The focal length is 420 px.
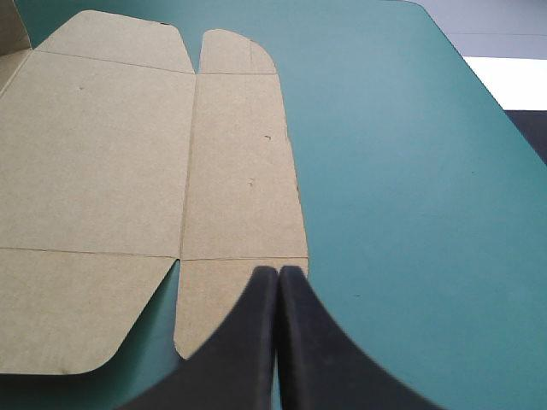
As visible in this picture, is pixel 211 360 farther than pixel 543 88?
No

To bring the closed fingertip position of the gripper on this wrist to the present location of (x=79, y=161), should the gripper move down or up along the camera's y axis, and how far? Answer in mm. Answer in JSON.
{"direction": "up", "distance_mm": 52}

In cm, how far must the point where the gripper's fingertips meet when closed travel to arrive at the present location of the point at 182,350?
16.0

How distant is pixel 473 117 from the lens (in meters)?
0.473

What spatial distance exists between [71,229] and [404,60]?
1.496ft

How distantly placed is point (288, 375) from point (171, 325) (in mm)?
210

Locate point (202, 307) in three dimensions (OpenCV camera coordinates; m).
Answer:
(-0.046, 0.080, 0.277)

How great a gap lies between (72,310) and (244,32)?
45.9 cm

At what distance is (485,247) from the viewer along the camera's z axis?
1.118ft

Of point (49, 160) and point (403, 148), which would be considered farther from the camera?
point (403, 148)

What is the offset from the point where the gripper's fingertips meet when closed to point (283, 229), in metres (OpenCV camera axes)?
(0.007, 0.003, 0.214)

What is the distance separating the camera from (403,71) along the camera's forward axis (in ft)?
1.777

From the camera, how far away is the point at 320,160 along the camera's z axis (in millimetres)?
407

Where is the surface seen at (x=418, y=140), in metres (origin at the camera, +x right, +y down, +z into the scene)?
(0.150, -0.046, 0.437)

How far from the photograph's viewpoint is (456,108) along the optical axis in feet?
1.592

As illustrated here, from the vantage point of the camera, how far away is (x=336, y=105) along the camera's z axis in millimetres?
478

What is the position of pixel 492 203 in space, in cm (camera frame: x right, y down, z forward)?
(19.4, 1.6, 37.6)

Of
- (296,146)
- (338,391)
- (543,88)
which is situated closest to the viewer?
(338,391)

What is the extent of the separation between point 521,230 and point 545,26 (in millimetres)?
2848

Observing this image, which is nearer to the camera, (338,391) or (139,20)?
(338,391)

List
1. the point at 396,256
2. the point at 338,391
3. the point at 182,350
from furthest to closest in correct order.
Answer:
the point at 396,256
the point at 182,350
the point at 338,391

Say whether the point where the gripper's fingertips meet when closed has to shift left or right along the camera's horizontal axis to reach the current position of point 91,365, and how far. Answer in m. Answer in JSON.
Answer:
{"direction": "left", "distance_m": 0.104}

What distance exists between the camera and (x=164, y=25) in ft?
1.918

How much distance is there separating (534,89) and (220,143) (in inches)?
32.52

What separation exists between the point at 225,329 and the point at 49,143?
33.4 centimetres

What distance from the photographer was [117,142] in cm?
37.5

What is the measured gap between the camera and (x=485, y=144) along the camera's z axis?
43.8cm
